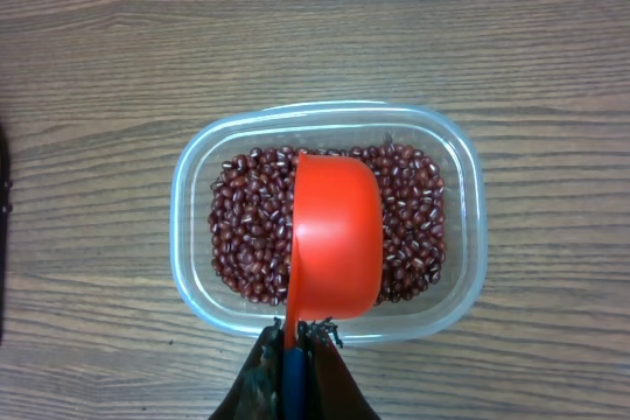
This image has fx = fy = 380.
> In a straight line, how far is the bowl at pixel (352,123) from the fingertips, in cm?
13.3 centimeters
